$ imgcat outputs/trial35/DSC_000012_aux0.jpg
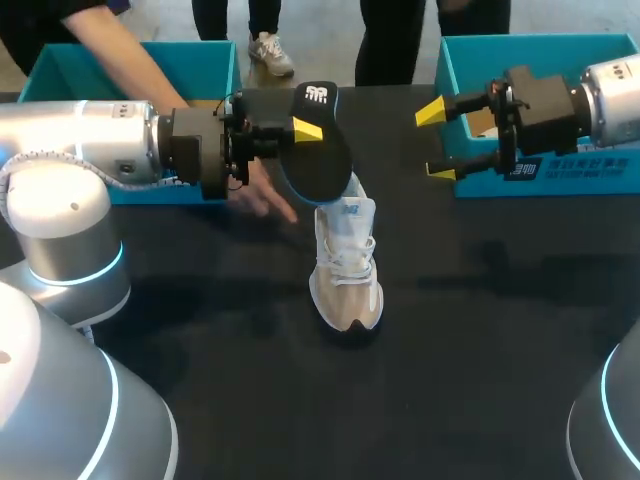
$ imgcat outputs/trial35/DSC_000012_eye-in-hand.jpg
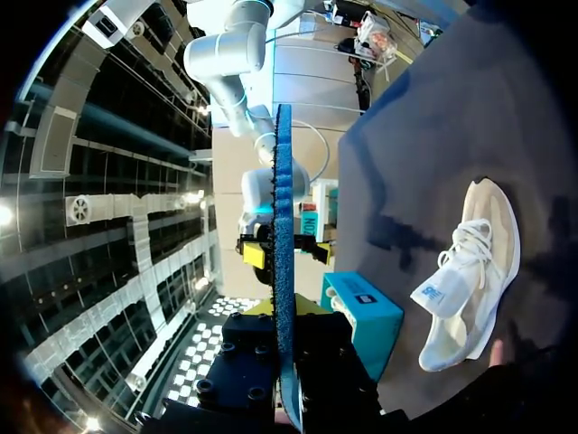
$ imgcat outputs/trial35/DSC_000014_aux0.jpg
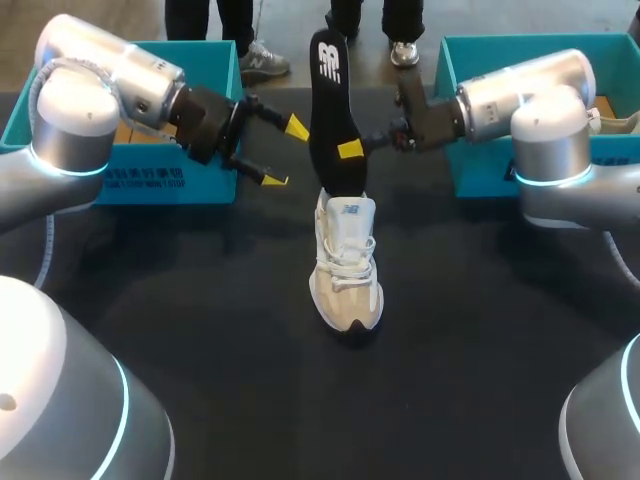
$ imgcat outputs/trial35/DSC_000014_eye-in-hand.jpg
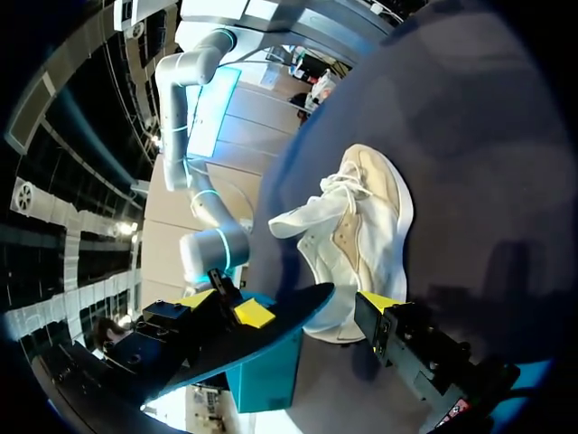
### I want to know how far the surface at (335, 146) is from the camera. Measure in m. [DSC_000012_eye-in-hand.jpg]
approximately 2.08 m

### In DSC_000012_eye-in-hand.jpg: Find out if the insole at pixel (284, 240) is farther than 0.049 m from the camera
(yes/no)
yes

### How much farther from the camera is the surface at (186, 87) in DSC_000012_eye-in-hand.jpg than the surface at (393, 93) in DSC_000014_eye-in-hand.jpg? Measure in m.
4.44 m

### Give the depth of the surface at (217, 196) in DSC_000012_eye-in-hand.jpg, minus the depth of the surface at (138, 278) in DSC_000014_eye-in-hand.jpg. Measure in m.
-2.87 m

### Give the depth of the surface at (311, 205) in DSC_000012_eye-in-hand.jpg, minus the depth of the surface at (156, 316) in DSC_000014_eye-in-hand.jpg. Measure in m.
1.75 m

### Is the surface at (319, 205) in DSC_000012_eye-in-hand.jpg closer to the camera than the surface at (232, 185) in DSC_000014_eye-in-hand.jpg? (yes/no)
yes

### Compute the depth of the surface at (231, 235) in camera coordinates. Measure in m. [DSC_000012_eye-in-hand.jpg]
approximately 2.42 m

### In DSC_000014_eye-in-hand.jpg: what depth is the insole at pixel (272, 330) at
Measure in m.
approximately 0.14 m

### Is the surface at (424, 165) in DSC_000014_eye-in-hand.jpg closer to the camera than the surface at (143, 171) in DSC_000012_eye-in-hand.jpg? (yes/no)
yes

